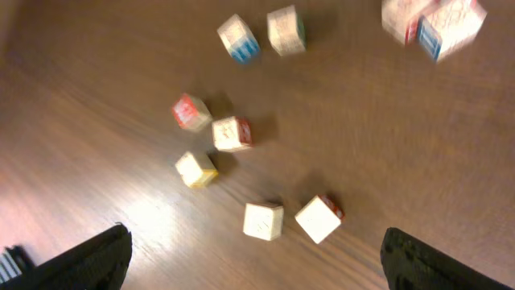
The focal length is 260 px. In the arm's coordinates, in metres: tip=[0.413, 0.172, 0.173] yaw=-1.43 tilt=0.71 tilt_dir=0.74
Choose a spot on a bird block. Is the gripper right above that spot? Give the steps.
Bird block: at (320, 217)
Spot straight below the gripper: (332, 205)
Gap right in the image ≈ -0.009 m
Gap up in the image ≈ -0.010 m
Image right, in the arm's axes = (cos(yaw), sin(yaw)) = (cos(-1.43), sin(-1.43)) = (0.140, -0.990)
Image up, in the arm's axes = (-sin(yaw), cos(yaw)) = (0.990, 0.140)
Move = gap right · image right + gap up · image up = -0.009 · (0.140, -0.990) + (-0.010) · (0.990, 0.140) = (-0.011, 0.008) m
Goal = tip + move = (0.413, 0.172) + (-0.011, 0.008) = (0.402, 0.180) m
Length of the move = √((-0.011)² + 0.008²) = 0.014 m
Lined up (within 0.02 m)? 0.014 < 0.02, so yes
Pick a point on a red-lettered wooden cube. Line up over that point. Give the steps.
Red-lettered wooden cube: at (190, 111)
Spot straight below the gripper: (332, 205)
Gap right in the image ≈ -0.161 m
Gap up in the image ≈ 0.104 m
Image right, in the arm's axes = (cos(yaw), sin(yaw)) = (cos(-1.43), sin(-1.43)) = (0.140, -0.990)
Image up, in the arm's axes = (-sin(yaw), cos(yaw)) = (0.990, 0.140)
Move = gap right · image right + gap up · image up = -0.161 · (0.140, -0.990) + 0.104 · (0.990, 0.140) = (0.080, 0.174) m
Goal = tip + move = (0.413, 0.172) + (0.080, 0.174) = (0.493, 0.346) m
Length of the move = √(0.080² + 0.174²) = 0.192 m
Lined up already (within 0.02 m)? 0.192 ≥ 0.02, so no
